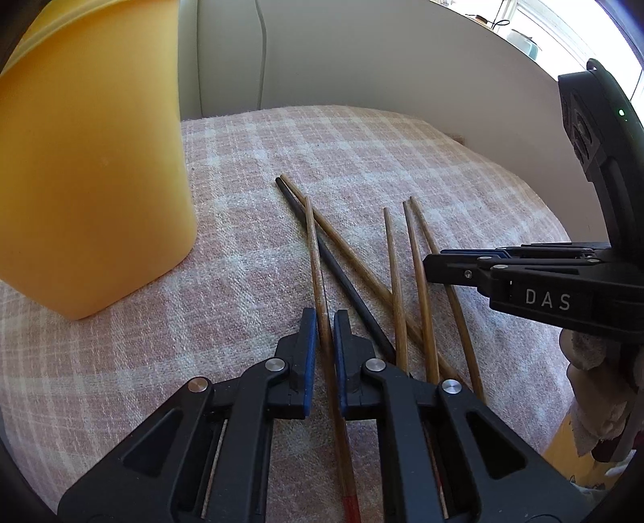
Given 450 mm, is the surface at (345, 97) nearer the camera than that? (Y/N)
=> Y
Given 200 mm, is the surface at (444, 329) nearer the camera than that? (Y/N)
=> Y
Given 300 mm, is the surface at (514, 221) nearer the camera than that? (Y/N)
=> Y
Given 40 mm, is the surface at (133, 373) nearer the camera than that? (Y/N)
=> N
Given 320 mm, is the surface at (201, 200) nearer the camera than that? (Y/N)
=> Y
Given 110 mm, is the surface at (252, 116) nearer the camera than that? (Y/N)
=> N
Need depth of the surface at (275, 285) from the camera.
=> 132 mm
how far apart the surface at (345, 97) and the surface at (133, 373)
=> 422 mm
